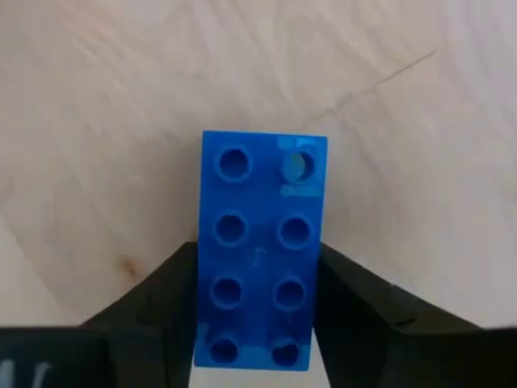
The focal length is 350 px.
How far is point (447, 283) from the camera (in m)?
0.12
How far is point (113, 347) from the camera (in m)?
0.04
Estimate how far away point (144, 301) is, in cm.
6.7
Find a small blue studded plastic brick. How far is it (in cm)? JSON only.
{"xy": [263, 167], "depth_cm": 8.6}
